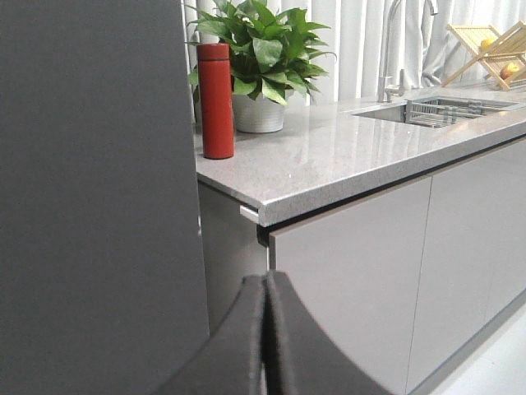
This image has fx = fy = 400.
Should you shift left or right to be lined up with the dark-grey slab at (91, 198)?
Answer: left
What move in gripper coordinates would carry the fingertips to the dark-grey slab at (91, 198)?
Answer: 0.156 metres left, 0.067 metres down, 0.246 metres forward.
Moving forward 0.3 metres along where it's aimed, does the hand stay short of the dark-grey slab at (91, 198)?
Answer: Nope.
